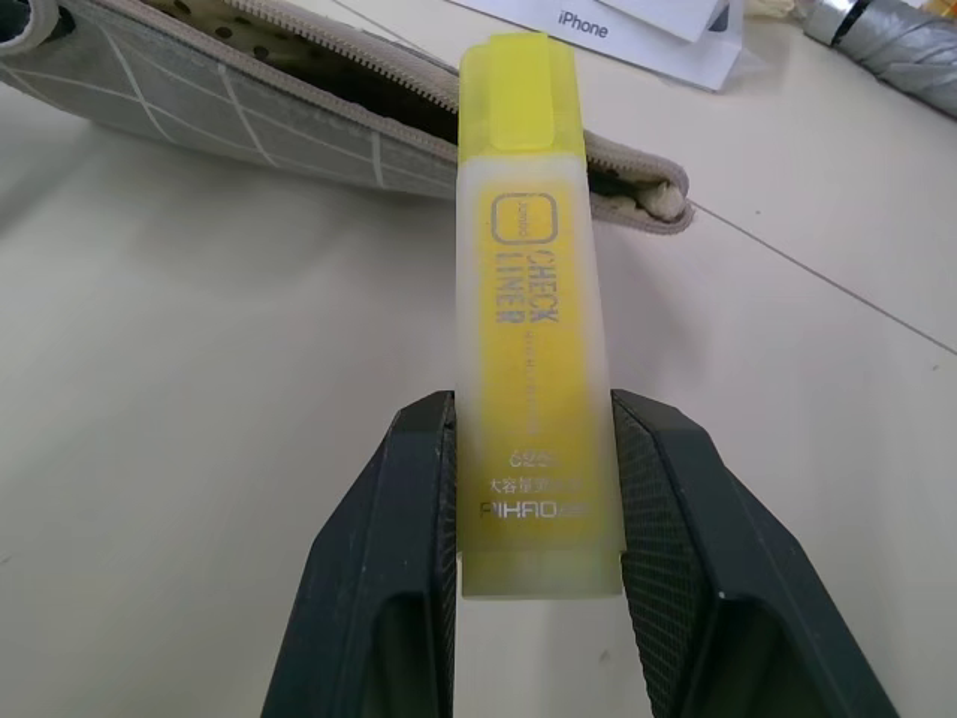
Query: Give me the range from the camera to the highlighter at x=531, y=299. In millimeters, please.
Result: Close to 98mm.
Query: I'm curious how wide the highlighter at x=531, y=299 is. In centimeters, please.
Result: roughly 2.4cm
